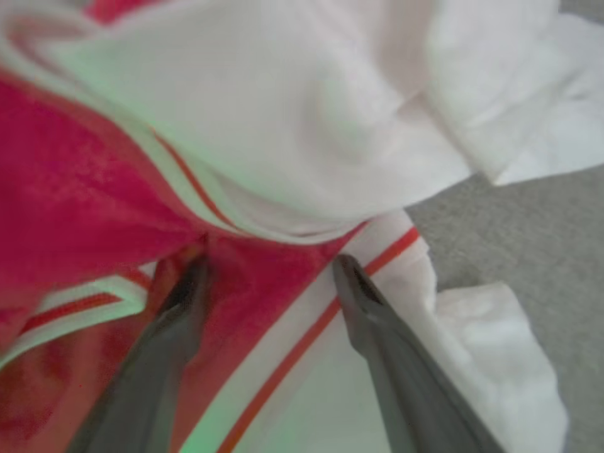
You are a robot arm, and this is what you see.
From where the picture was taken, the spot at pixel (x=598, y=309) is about 0.115m away.
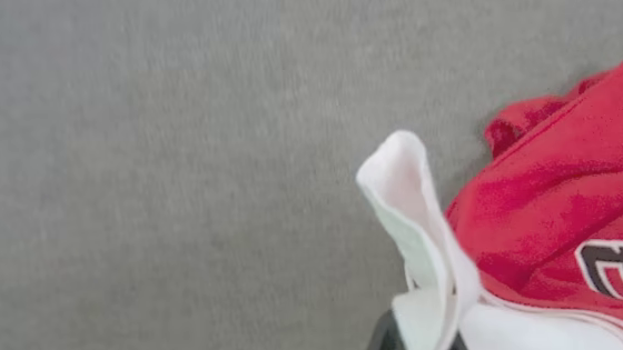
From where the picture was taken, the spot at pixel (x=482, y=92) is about 0.283m away.
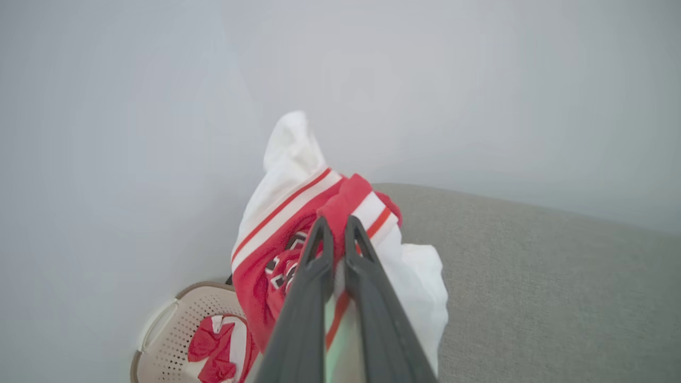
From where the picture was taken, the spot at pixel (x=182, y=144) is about 0.485m away.
